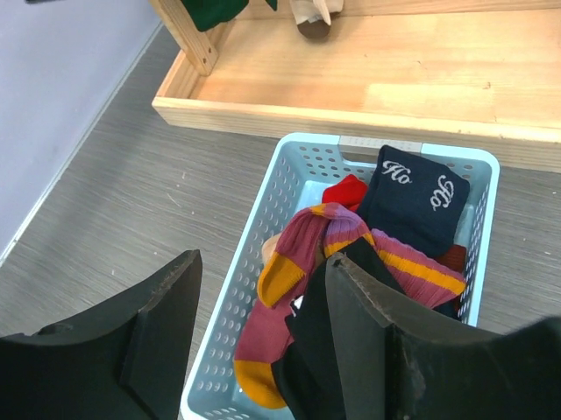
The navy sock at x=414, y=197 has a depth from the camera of 333 millimetres.
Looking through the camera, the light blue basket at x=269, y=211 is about 405 millimetres away.
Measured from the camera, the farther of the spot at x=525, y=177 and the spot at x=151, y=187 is the spot at x=151, y=187.
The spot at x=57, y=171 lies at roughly 653 millimetres from the camera.
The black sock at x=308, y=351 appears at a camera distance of 324 millimetres.
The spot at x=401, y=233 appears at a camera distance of 338 millimetres.
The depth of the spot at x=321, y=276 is 285 millimetres.
